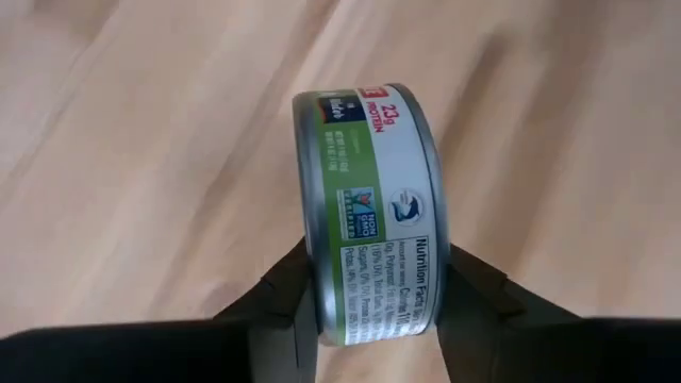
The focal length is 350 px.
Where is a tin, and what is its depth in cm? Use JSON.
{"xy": [375, 209], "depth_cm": 8.1}
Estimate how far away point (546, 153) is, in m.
0.217
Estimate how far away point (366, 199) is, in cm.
8.1
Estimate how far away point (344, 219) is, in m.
0.080
